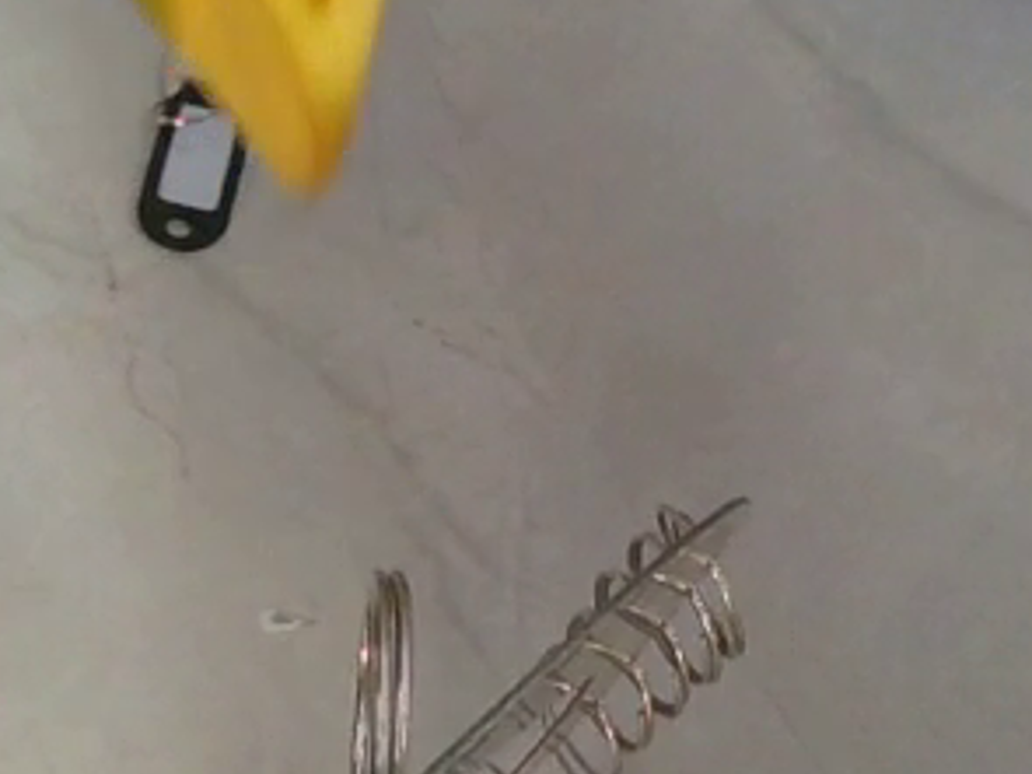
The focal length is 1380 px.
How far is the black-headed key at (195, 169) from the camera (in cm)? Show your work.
Actual size ≈ 2.2 cm
Edge pixels: (150, 159), (238, 180)
Apparent size = √((238 − 150)² + (180 − 159)²) = 90 px
Distance = focal length × actual size ÷ apparent size = 1380 × 2.2 ÷ 90 = 33.7 cm
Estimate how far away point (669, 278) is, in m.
0.342
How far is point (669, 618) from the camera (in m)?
0.299
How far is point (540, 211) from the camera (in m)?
0.345
